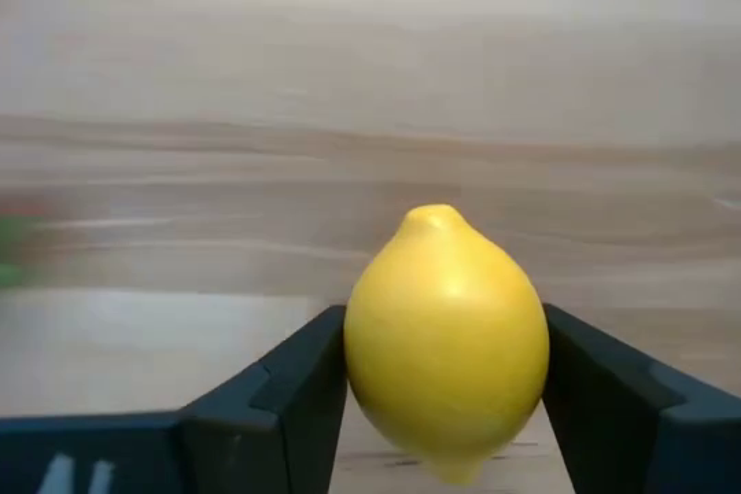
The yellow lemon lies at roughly 8.0 cm from the camera.
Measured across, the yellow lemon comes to 4.3 cm.
